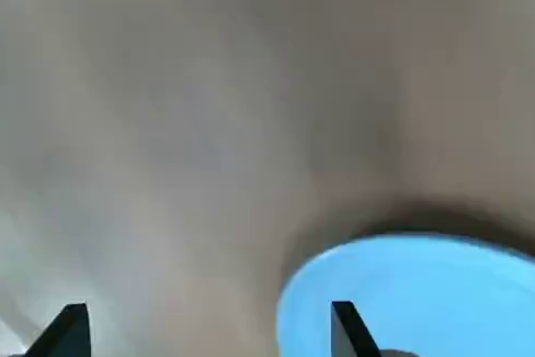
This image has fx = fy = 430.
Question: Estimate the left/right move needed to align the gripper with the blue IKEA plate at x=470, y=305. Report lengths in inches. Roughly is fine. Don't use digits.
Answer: Right: five inches

